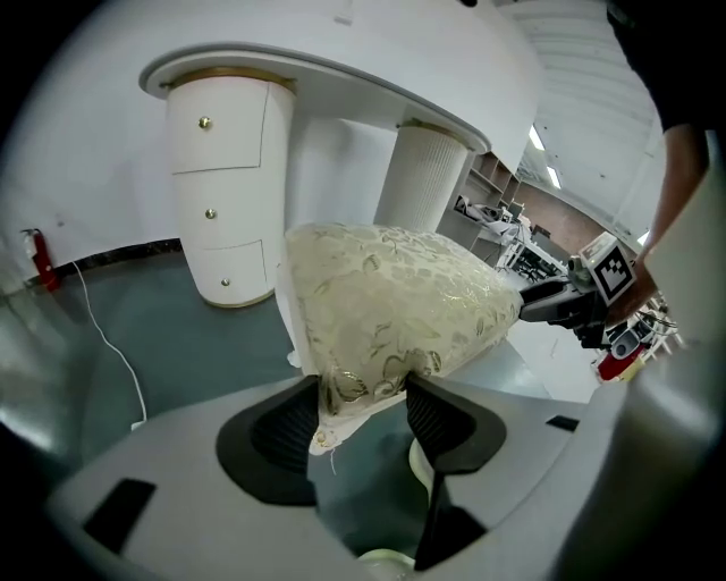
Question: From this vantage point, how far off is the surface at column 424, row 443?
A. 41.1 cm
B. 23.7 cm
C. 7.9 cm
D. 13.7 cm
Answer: C.

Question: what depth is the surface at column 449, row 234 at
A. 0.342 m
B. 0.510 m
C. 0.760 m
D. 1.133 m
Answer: D.

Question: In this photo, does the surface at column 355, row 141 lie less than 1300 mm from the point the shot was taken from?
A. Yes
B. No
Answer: A.

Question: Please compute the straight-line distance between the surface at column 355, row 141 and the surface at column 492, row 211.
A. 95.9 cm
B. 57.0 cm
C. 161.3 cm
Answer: A.

